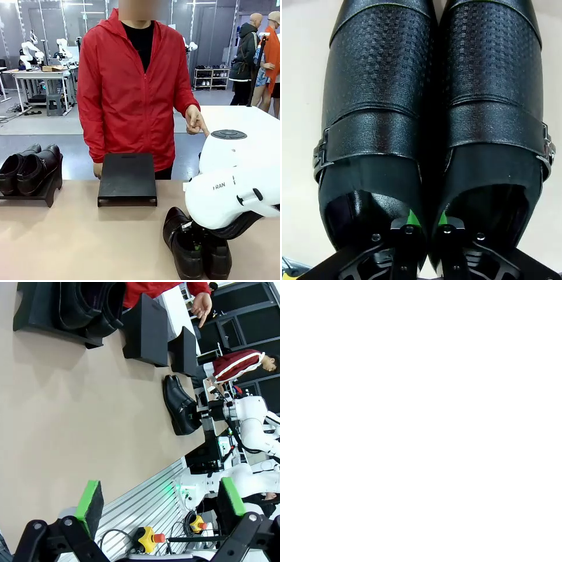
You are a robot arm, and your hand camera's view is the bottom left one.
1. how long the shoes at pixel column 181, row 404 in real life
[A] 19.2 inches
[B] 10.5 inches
B
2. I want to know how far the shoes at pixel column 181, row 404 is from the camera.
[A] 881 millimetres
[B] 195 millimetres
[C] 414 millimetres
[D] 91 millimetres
A
